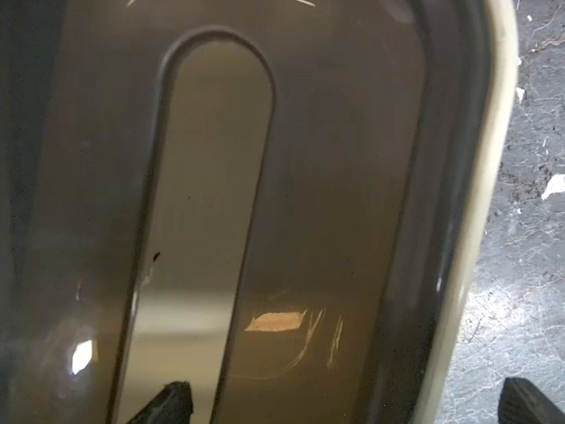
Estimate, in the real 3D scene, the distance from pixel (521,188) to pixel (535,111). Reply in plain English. A string stretched from pixel (521,188) to pixel (535,111) would measure 29 mm.
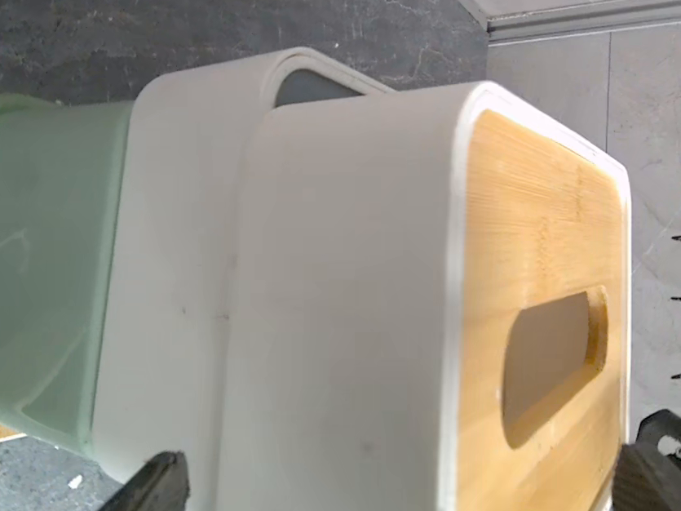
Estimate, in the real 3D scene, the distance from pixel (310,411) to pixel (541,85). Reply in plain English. A string stretched from pixel (310,411) to pixel (541,85) would measure 842 mm.
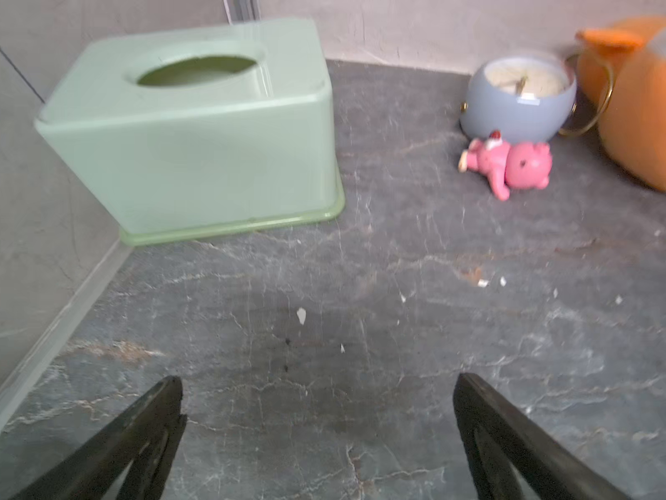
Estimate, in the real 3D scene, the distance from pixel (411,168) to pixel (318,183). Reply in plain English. A string stretched from pixel (411,168) to pixel (318,183) would measure 104 mm.
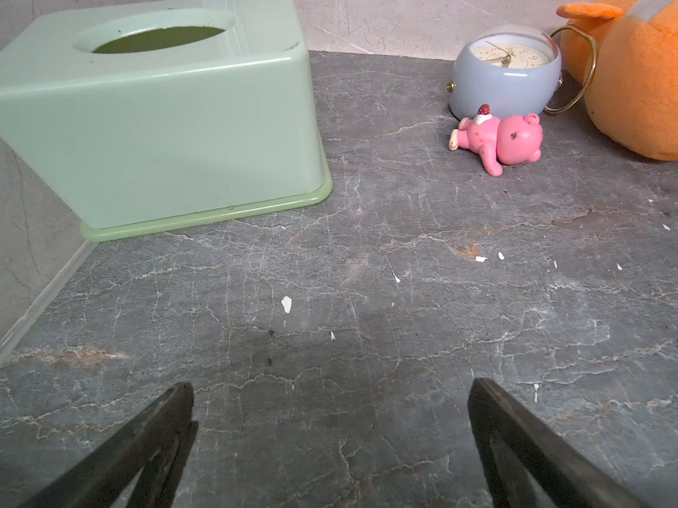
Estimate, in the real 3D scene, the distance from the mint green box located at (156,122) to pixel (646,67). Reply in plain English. A string stretched from the mint green box located at (156,122) to pixel (646,67) would measure 315 mm.
